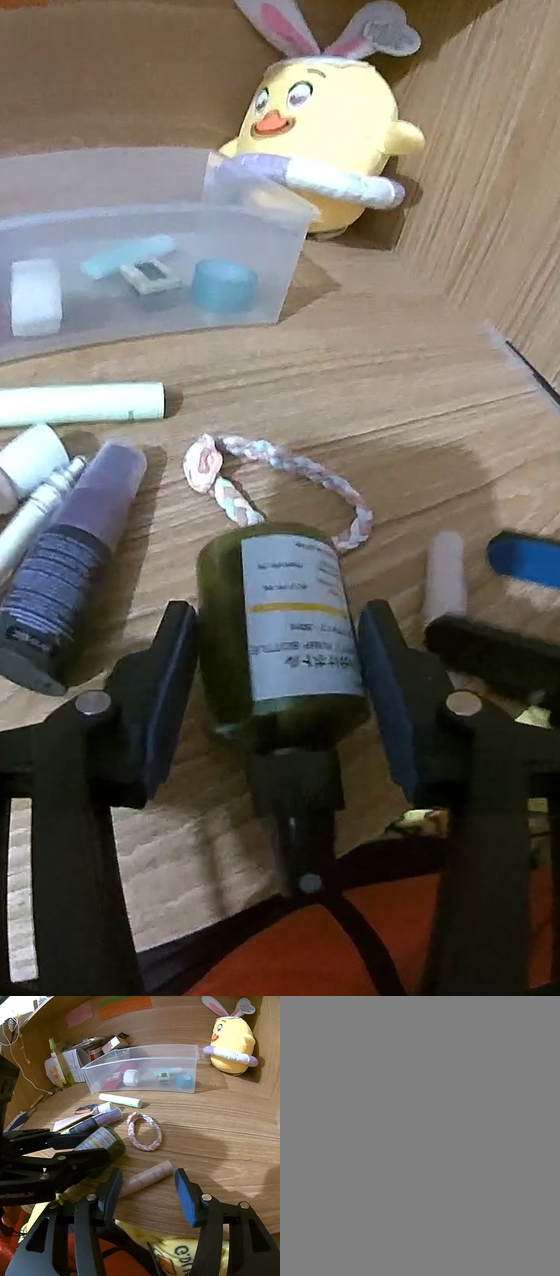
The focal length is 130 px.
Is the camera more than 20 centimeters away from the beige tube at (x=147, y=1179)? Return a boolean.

false

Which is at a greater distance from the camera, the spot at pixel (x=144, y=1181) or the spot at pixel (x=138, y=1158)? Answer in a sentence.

Given the spot at pixel (x=144, y=1181) and the spot at pixel (x=138, y=1158), the farther one from the lens is the spot at pixel (x=138, y=1158).

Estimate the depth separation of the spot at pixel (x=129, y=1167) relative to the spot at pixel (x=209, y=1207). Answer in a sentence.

In this image, the spot at pixel (x=129, y=1167) is behind the spot at pixel (x=209, y=1207) by roughly 9.2 centimeters.

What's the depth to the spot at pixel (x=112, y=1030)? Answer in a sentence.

From the look of it, the spot at pixel (x=112, y=1030) is 39.5 centimeters from the camera.

